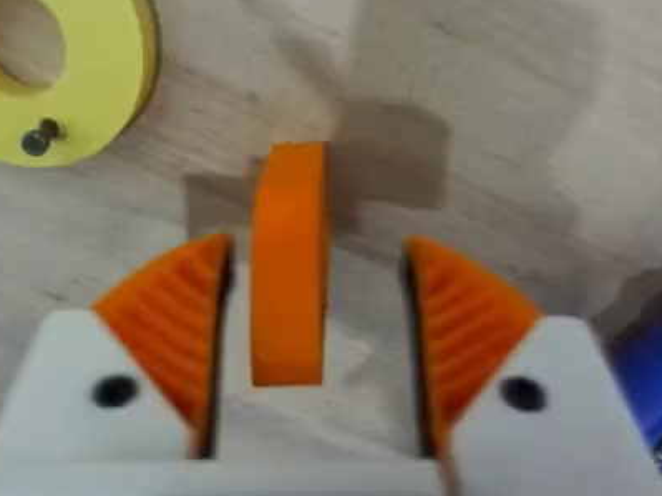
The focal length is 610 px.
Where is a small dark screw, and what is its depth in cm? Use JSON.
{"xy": [38, 140], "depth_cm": 20.4}
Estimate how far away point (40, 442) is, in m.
0.10
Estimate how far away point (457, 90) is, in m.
0.22
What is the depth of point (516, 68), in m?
0.21
